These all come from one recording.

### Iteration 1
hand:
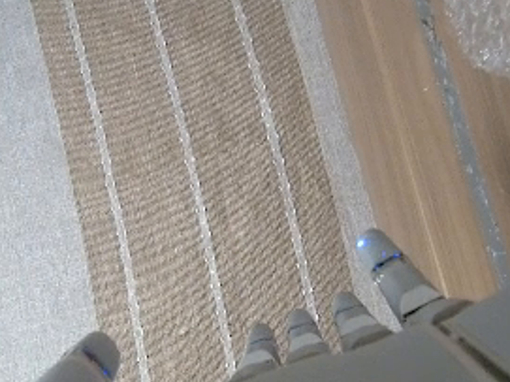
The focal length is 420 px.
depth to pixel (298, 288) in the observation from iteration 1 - 0.499 m

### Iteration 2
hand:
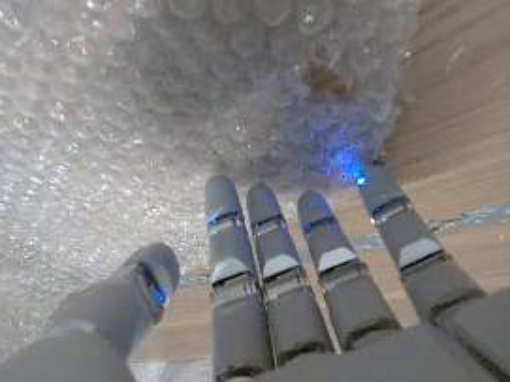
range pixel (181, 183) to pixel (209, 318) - 0.266 m
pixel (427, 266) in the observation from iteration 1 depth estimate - 0.354 m
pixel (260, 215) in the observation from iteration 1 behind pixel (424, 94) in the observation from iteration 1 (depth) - 0.226 m
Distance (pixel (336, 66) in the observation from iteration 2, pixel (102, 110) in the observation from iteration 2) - 0.079 m
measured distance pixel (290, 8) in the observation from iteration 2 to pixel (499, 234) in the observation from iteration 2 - 0.177 m
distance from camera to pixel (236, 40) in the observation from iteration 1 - 0.568 m
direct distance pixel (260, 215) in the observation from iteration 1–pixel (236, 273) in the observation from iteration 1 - 0.073 m
